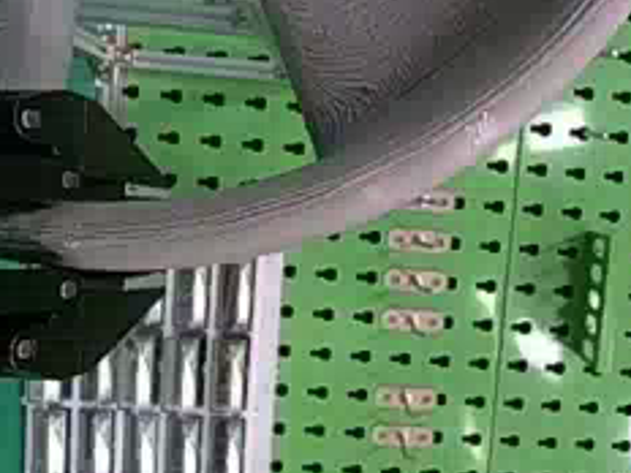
Question: How far away from the viewer does the spot at pixel <594, 256> sit? Measure in metres. A rough figure will do. Reply in plain English.
Answer: The spot at pixel <594, 256> sits about 0.67 m away.

Question: How far away from the viewer does the spot at pixel <463, 392> sit? Measure in metres. A rough figure will do. Reply in plain English.
Answer: The spot at pixel <463, 392> sits about 0.72 m away.

Question: How far away from the viewer does the spot at pixel <626, 430> sit? Measure in metres. A rough figure will do. Reply in plain English.
Answer: The spot at pixel <626, 430> sits about 0.71 m away.

Question: How far away from the viewer does the spot at pixel <461, 240> sit? Measure in metres. A rough figure will do. Reply in plain English.
Answer: The spot at pixel <461, 240> sits about 0.71 m away.

Question: How far away from the viewer does the spot at pixel <594, 308> sit? Measure in metres. A rough figure will do. Reply in plain English.
Answer: The spot at pixel <594, 308> sits about 0.66 m away.

Question: How far away from the viewer does the spot at pixel <319, 365> sit? Measure in metres. A rough figure will do. Reply in plain English.
Answer: The spot at pixel <319, 365> sits about 0.74 m away.

